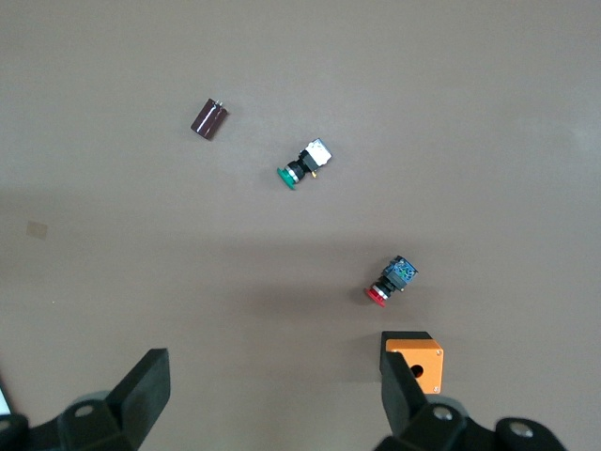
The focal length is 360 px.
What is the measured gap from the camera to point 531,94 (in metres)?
0.537

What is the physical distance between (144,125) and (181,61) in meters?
0.108

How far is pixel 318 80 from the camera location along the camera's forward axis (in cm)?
53.0

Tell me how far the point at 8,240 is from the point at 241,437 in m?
0.487

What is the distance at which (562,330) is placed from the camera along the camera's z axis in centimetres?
58.7

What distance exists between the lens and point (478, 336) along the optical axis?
0.587 metres

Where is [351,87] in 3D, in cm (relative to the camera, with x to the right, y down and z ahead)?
(7.2, -20.4, 53.2)

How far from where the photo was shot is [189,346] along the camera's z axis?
1.913 ft

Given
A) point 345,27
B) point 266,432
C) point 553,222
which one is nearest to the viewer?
point 345,27

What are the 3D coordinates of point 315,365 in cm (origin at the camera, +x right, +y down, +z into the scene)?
(2.1, 22.6, 59.1)

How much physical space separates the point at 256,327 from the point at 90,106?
417 mm

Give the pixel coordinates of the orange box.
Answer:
[413,361]

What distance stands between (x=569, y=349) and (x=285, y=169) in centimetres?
54.7

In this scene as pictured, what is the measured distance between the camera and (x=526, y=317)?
58.4cm

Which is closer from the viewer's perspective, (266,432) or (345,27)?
(345,27)

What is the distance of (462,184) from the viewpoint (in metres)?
0.554

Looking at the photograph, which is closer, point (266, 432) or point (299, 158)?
point (299, 158)

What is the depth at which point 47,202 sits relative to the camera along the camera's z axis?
0.549 meters
